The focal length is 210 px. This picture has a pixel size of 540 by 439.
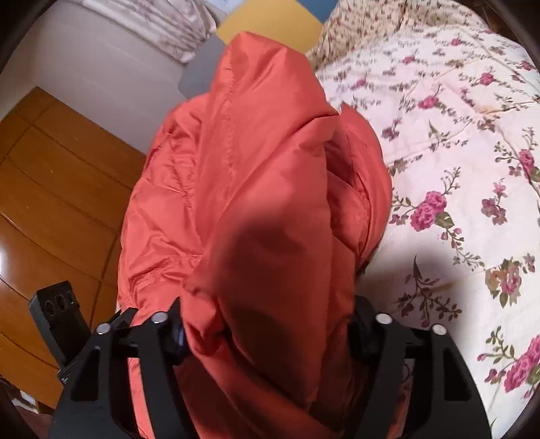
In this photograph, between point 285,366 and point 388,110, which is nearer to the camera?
point 285,366

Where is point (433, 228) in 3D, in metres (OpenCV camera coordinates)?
(0.103, 0.001, 0.100)

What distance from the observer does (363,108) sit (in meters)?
0.192

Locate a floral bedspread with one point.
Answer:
(456, 135)

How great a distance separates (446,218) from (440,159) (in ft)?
0.161

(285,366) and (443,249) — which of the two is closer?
(285,366)

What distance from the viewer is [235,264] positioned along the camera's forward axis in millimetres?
65

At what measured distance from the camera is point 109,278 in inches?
44.38

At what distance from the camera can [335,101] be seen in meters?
0.235

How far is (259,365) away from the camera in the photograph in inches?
2.79

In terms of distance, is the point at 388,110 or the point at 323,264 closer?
the point at 323,264

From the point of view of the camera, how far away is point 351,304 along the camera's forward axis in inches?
3.38

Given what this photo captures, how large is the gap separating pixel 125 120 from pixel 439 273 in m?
2.044

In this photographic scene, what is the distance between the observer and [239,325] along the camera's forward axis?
2.65 inches

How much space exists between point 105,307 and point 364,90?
1.697 metres

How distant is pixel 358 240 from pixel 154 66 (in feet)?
5.244

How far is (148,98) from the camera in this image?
45.26 inches

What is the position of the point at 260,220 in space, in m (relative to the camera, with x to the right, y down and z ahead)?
(-0.003, -0.002, 0.064)
